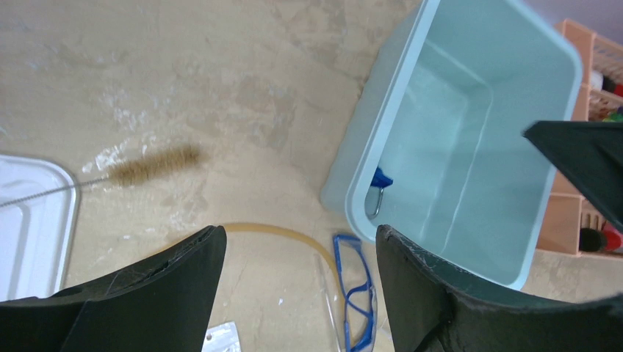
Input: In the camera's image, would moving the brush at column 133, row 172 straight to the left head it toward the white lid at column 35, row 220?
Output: yes
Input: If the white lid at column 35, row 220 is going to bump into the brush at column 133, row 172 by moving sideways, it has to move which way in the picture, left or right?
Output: right
